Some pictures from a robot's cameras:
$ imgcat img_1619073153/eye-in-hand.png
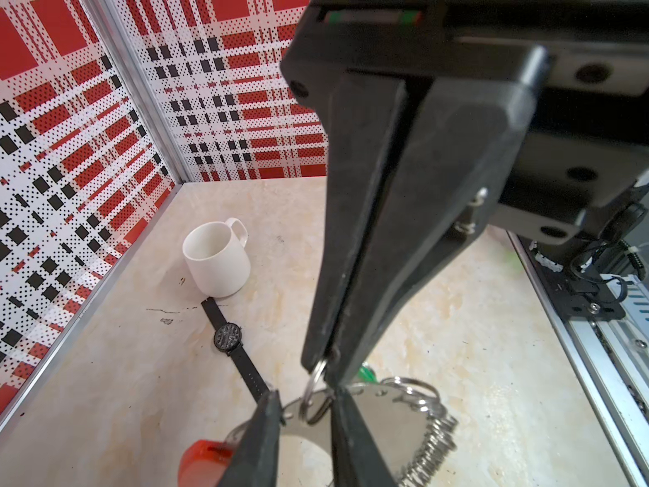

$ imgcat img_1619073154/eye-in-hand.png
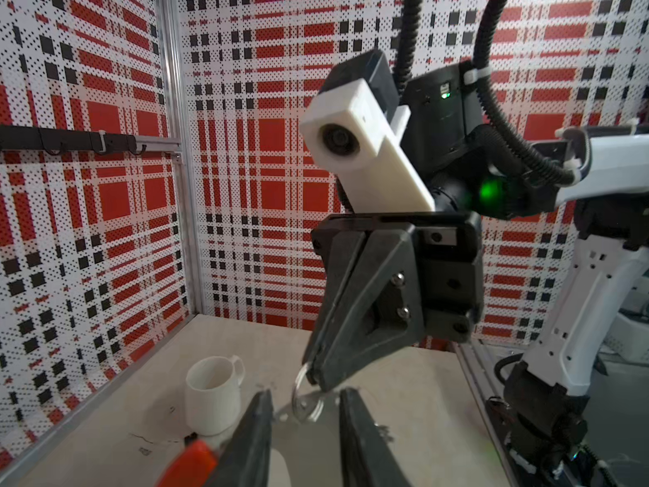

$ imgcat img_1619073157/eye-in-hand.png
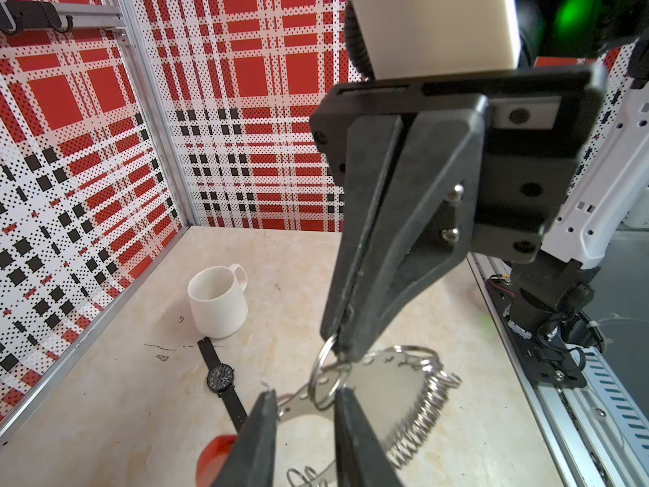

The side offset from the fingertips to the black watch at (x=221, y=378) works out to 5 inches to the left.
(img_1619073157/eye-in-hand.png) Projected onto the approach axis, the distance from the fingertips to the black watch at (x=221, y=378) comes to 9 inches.
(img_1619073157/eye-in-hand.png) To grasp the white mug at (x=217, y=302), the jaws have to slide left.
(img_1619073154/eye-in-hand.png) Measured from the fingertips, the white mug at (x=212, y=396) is 17 inches away.
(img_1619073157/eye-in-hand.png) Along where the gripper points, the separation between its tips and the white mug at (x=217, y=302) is 12 inches.
